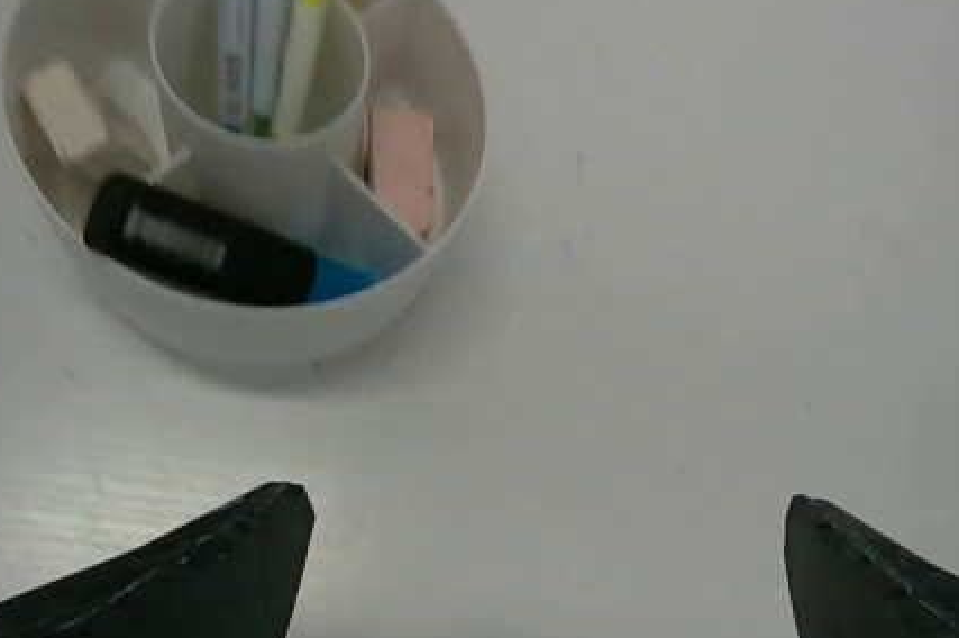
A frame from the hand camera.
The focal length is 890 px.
The tan eraser at [400, 133]: nearer than 13 cm to the end effector's fingertips? Answer: No.
